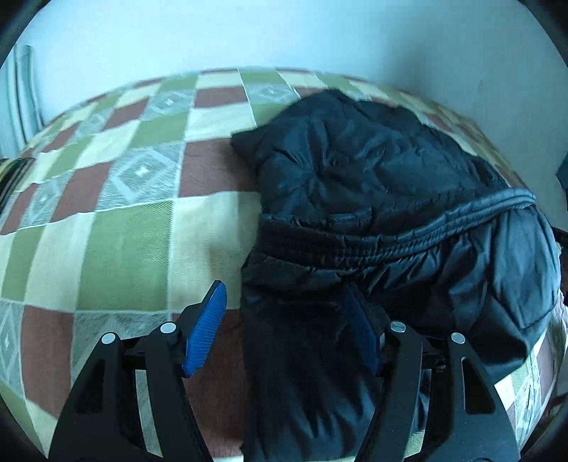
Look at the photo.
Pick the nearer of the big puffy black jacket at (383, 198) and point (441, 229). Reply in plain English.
Comparing the big puffy black jacket at (383, 198) and point (441, 229), the smaller distance from the camera belongs to point (441, 229).
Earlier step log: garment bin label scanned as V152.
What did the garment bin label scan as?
The garment bin label scanned as V152.
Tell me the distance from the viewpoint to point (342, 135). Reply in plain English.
Along the camera's viewing axis, point (342, 135) is 215mm out.
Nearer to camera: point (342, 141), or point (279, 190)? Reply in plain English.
Between point (279, 190) and point (342, 141), the nearer to the camera turns out to be point (279, 190).
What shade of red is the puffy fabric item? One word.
Black
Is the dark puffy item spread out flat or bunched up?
It's bunched up, with folds overlapping each other.
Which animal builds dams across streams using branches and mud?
Beavers build dams from branches and mud.
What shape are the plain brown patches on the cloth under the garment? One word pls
Rectangular
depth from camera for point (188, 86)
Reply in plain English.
Measured from the camera, point (188, 86) is 375mm away.
